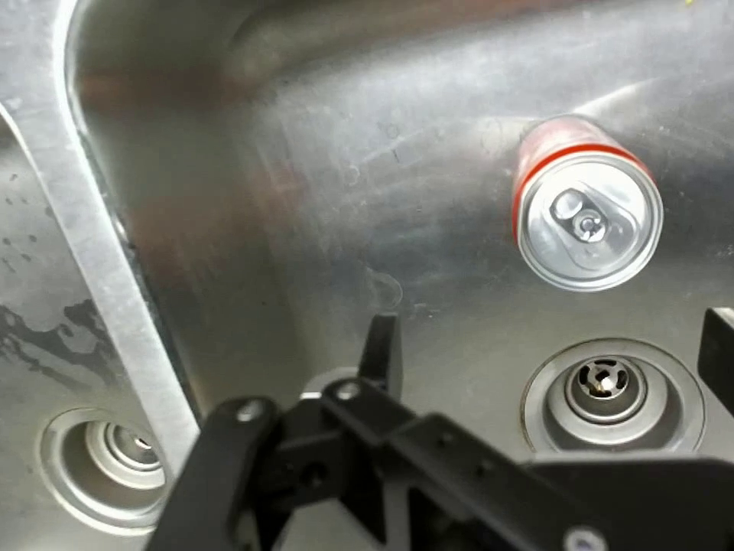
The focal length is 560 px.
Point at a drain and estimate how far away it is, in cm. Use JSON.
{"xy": [612, 400], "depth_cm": 35.1}
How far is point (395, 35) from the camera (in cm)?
28.7
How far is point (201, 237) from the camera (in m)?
0.255
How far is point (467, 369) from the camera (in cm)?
34.9
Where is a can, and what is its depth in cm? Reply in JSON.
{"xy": [588, 211], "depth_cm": 20.8}
